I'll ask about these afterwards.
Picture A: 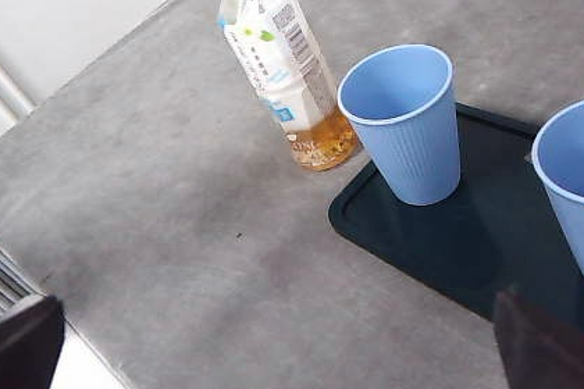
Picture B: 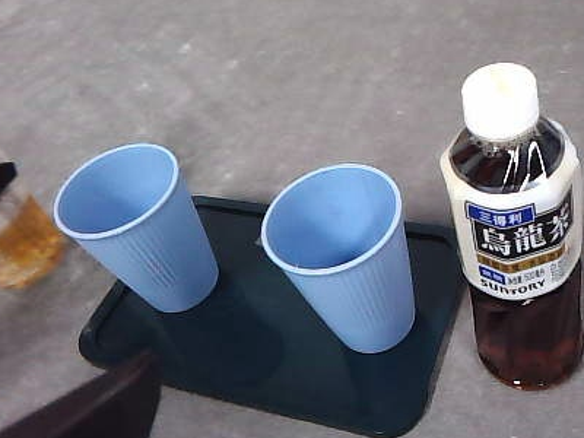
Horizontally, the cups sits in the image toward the left.
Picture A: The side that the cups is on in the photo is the right.
